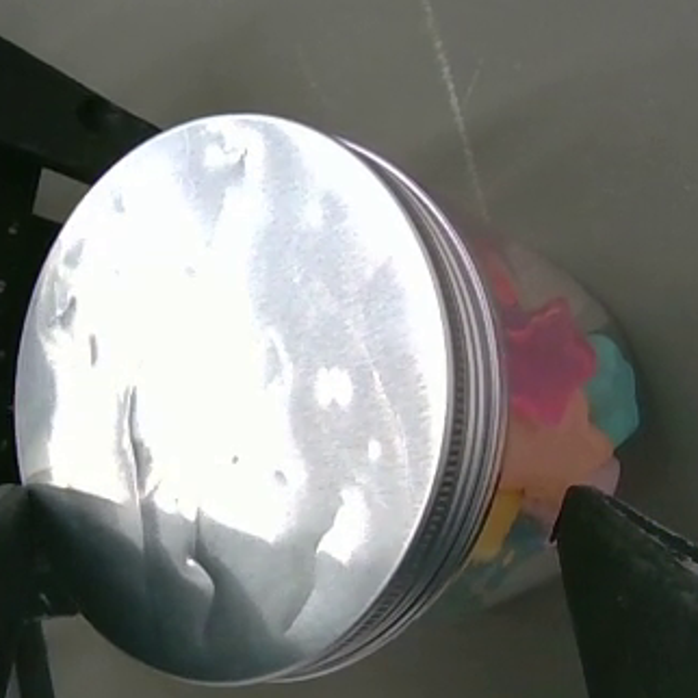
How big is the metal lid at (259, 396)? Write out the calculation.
Real size ≈ 8.1 cm
Opposite edges: (259, 118), (259, 679)
Size in the image = 679 - 118 = 561 px
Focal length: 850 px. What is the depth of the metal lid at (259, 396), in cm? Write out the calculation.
Depth = focal length * real size / size in the image = 850 * 8.1 / 561 = 12.3 cm
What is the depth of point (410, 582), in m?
0.114
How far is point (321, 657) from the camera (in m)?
0.117
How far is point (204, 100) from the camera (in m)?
0.261
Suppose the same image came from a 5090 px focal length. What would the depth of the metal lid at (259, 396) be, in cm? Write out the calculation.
Depth = focal length * real size / size in the image = 5090 * 8.1 / 561 = 73.5 cm
